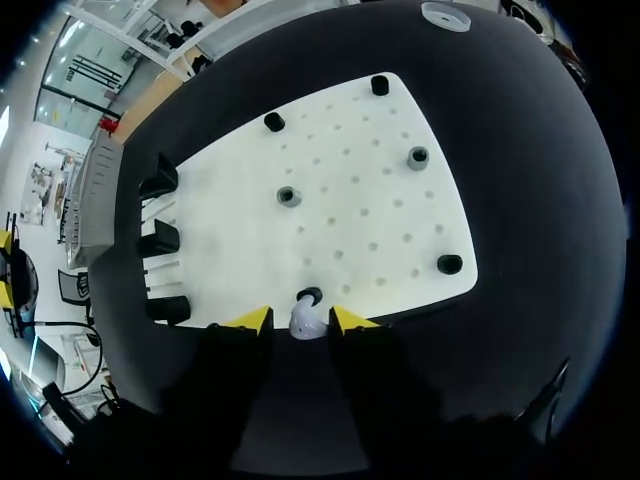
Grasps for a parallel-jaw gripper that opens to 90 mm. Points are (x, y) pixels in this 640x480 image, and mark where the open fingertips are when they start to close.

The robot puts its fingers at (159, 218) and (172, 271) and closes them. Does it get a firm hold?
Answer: Yes

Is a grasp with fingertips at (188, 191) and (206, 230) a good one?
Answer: No

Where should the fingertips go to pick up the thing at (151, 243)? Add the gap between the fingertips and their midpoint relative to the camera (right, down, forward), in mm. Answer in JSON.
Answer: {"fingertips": [[164, 217], [167, 273]], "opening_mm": 54, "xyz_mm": [-134, 11, 167]}

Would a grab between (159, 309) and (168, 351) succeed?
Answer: No

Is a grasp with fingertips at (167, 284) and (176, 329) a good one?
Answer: Yes

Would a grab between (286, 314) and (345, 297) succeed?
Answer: Yes

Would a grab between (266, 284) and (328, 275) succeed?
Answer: No

